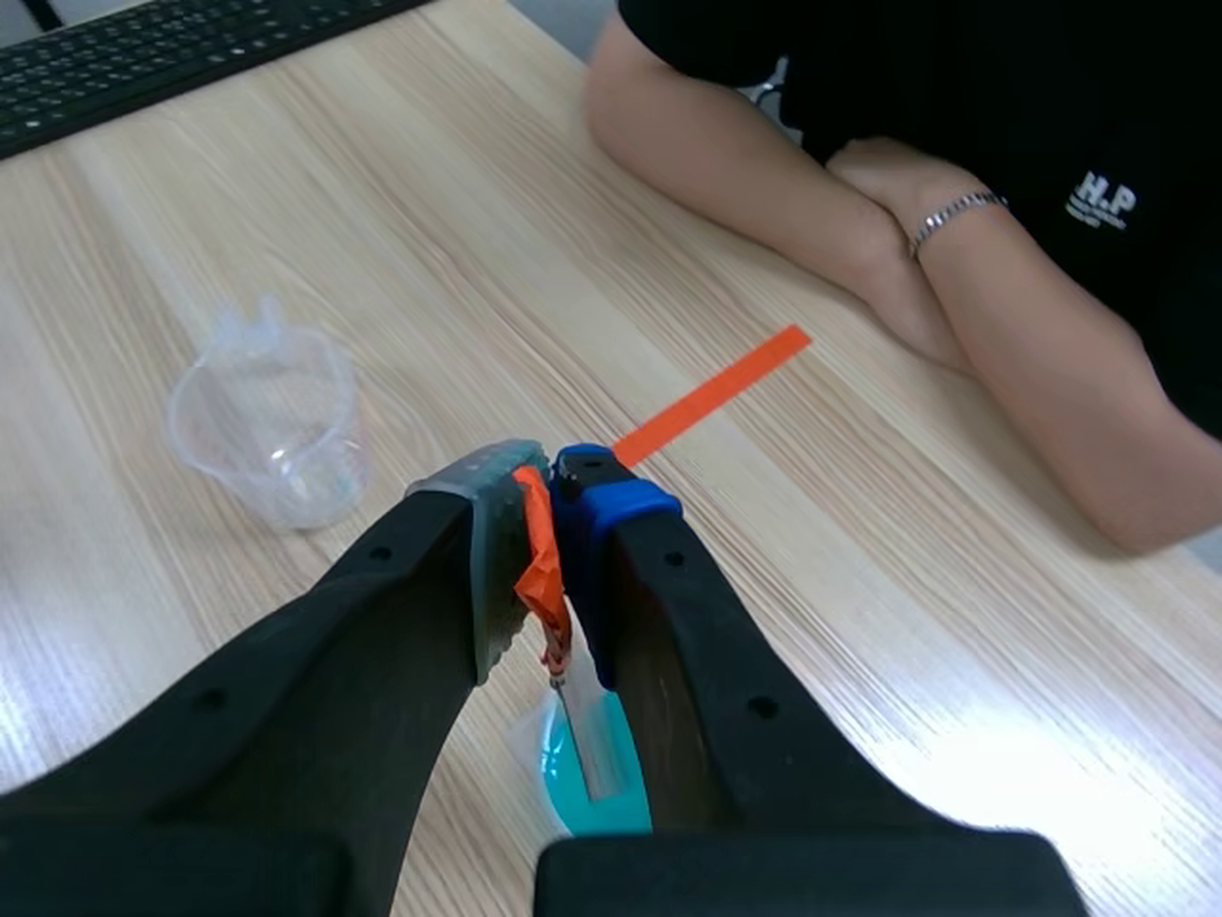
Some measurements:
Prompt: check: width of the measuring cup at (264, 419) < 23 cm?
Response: Yep

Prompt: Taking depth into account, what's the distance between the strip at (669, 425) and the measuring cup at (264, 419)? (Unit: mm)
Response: 259 mm

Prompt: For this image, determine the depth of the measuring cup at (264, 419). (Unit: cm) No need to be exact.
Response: 47 cm

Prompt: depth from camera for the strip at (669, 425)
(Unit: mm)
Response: 480 mm

